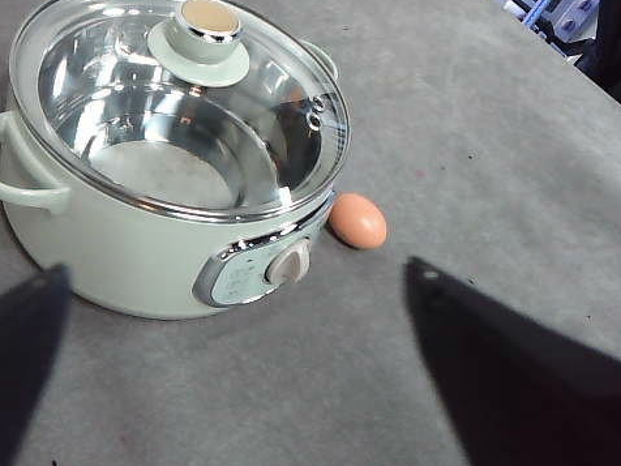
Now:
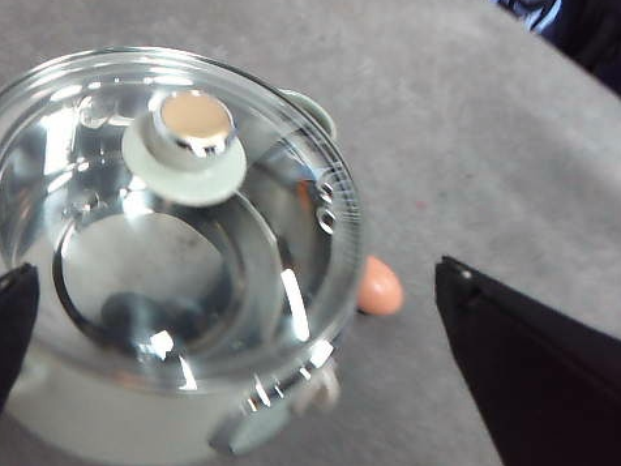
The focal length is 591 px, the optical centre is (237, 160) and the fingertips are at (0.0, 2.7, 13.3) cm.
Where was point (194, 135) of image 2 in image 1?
[206, 28]
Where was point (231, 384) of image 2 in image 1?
[215, 222]
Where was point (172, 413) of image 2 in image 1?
[164, 241]
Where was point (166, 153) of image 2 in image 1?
[182, 41]
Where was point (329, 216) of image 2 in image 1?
[316, 119]
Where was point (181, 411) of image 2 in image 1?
[172, 240]
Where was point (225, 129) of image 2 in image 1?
[233, 29]
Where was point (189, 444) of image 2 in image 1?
[177, 288]
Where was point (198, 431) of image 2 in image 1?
[185, 271]
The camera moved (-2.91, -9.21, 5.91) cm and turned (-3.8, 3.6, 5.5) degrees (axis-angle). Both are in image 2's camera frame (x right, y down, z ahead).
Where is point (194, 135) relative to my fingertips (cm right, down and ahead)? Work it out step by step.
Match in image 1: (206, 28)
Lens distortion: small
With the camera's turn undone = (206, 28) rotated by (3.8, -3.6, -5.5) degrees = (153, -9)
Shift in y = -9 - 135 = -144 px
Pixels from centre = -9 - 160 = -169 px
Depth = (focal length * move down - pixels from centre * move ahead) / shift = (591 * (-9.21) - (-169) * 5.91) / (-144) = (-5443.11 - (-998.79)) / (-144) = -4444.32 / (-144) = 30.9 cm
Right of the camera = (x - centre x) * depth / focal length = (194 - 237) * 30.9 / 591 = -2.2 cm
Down from the camera = (y - centre y) * depth / focal length = (135 - 160) * 30.9 / 591 = -1.3 cm
From the fingertips = (right, down, depth) - fingertips = (-2.2, -1.3, 30.9) - (0.0, 2.7, 13.3) = (-2.2, -4.0, 17.6) cm
Between the fingers? no
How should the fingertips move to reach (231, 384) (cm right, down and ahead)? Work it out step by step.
Match in image 1: (215, 222)
Lens distortion: small
With the camera's turn undone = (215, 222) rotated by (3.8, -3.6, -5.5) degrees = (182, 186)
Shift in y = 186 - 384 = -198 px
Pixels from centre = 186 - 160 = 26 px
Depth = (focal length * move down - pixels from centre * move ahead) / shift = (591 * (-9.21) - 26 * 5.91) / (-198) = (-5443.11 - 153.66) / (-198) = -5596.77 / (-198) = 28.3 cm
Right of the camera = (x - centre x) * depth / focal length = (231 - 237) * 28.3 / 591 = -0.3 cm
Down from the camera = (y - centre y) * depth / focal length = (384 - 160) * 28.3 / 591 = 10.7 cm
From the fingertips = (right, down, depth) - fingertips = (-0.3, 10.7, 28.3) - (0.0, 2.7, 13.3) = (-0.3, 8.0, 15.0) cm
Between the fingers? no
